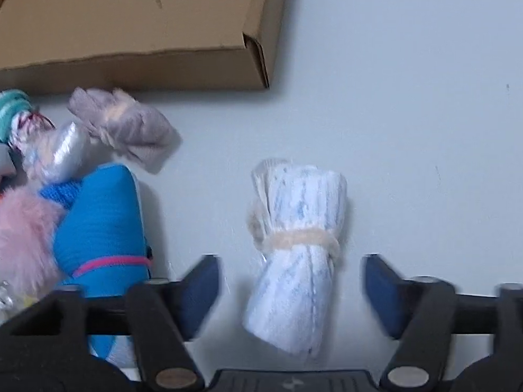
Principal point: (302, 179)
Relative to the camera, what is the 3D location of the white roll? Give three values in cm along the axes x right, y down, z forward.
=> [0.2, 3.3, 14.7]
